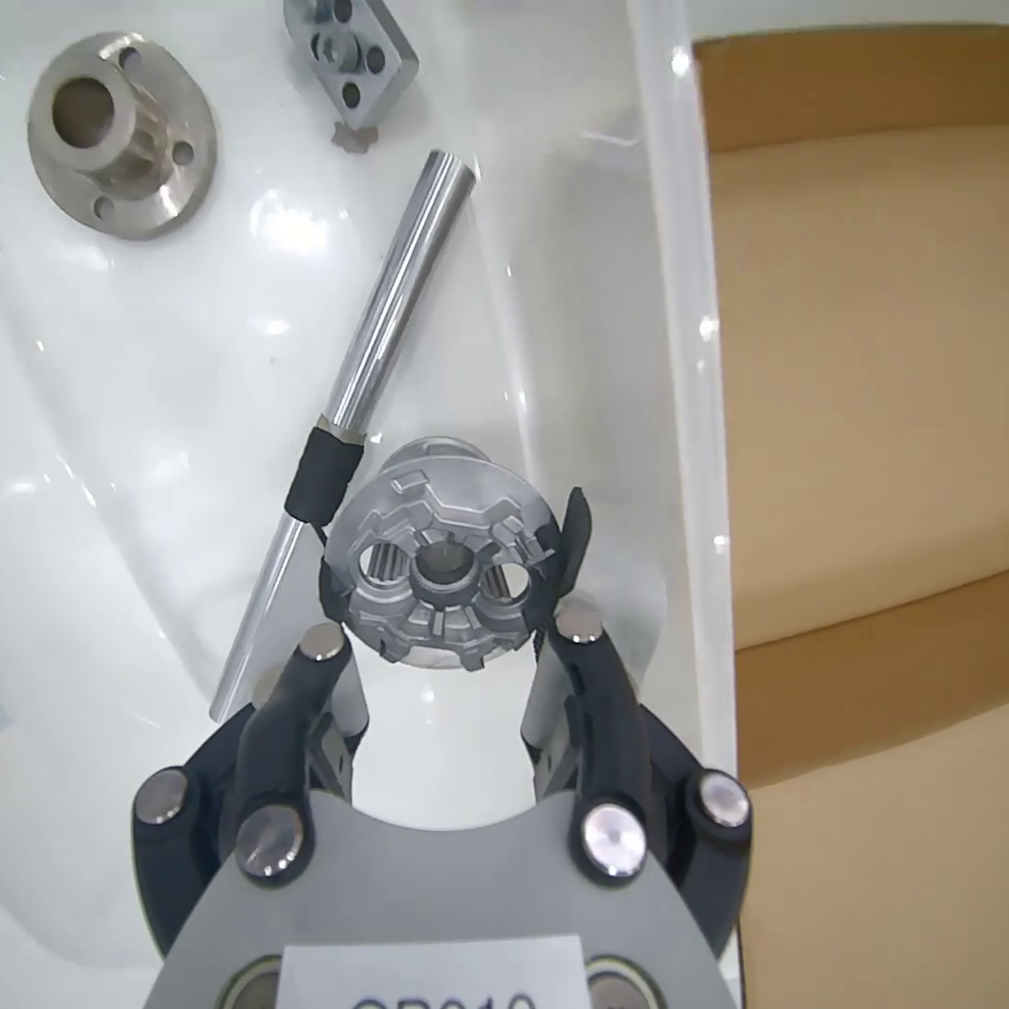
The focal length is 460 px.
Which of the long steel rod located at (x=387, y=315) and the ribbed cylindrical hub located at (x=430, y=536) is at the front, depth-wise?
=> Closer: the ribbed cylindrical hub
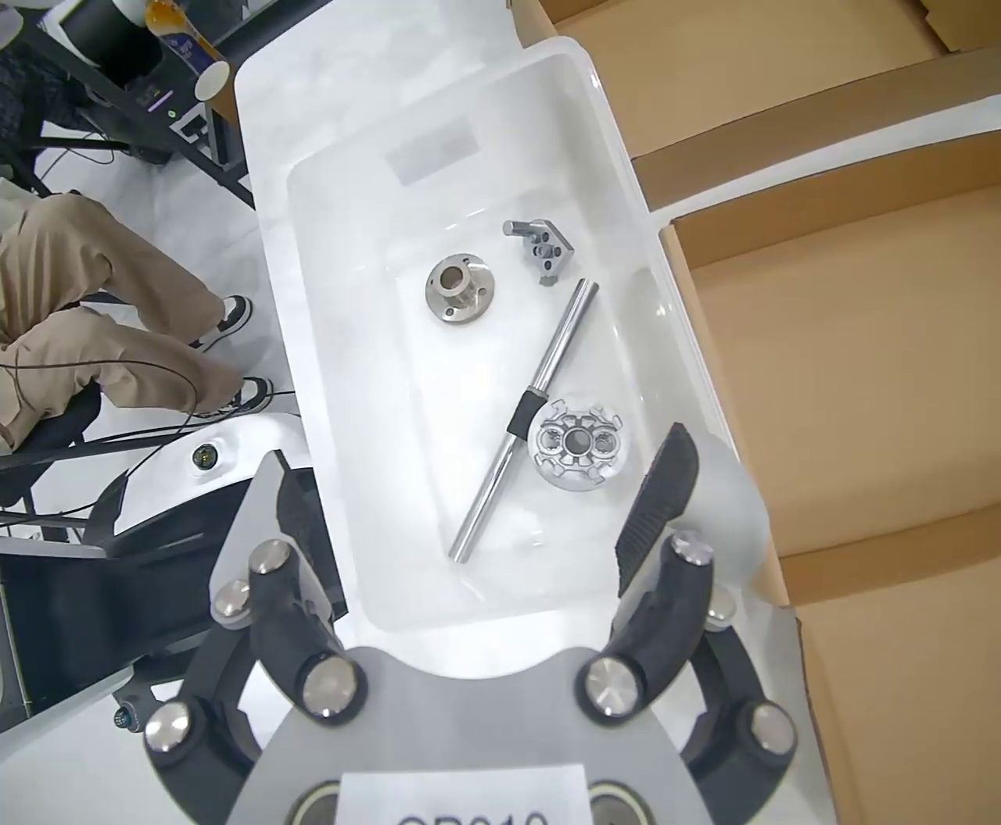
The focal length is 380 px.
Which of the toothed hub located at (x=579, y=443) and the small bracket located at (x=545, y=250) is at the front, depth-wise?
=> Closer: the toothed hub
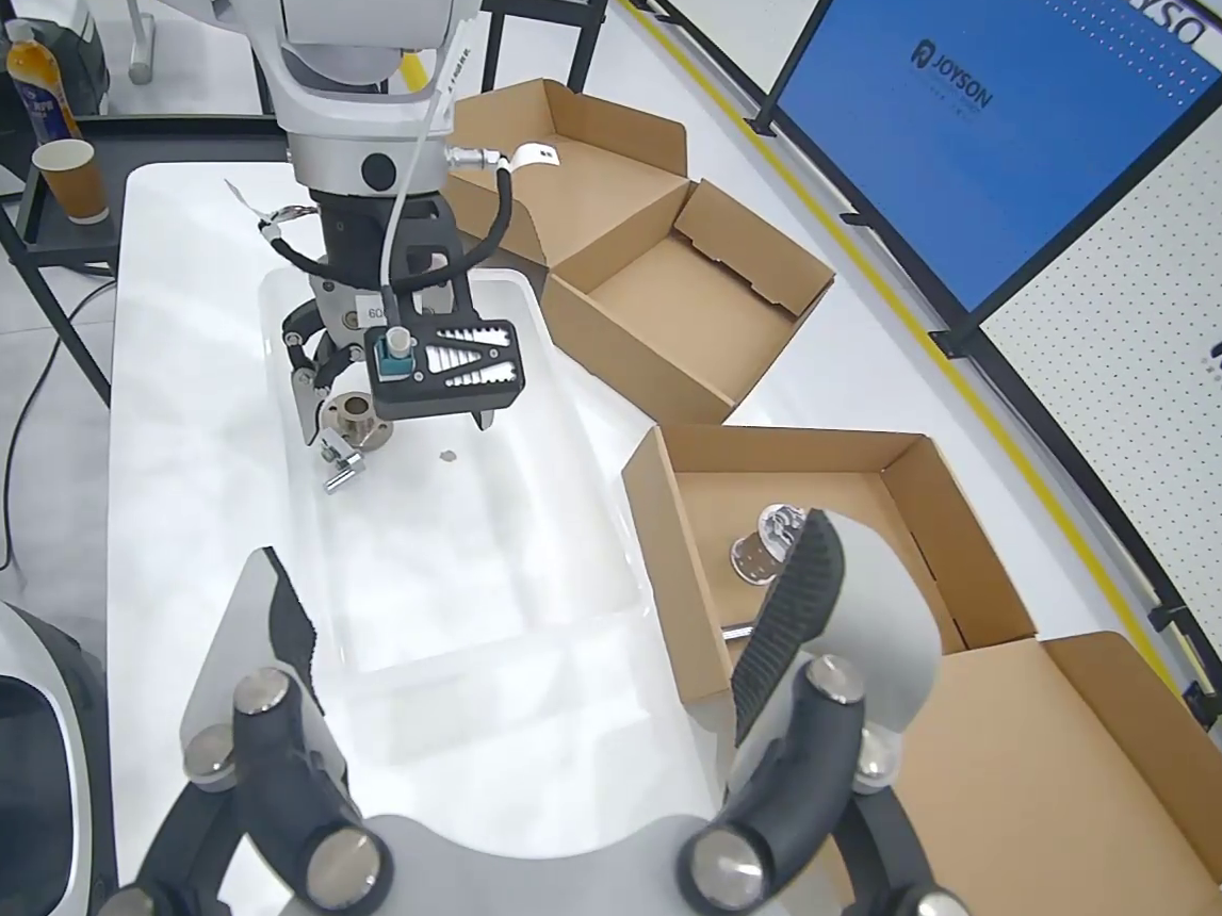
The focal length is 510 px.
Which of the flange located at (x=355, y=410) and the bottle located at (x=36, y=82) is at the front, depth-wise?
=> Closer: the flange
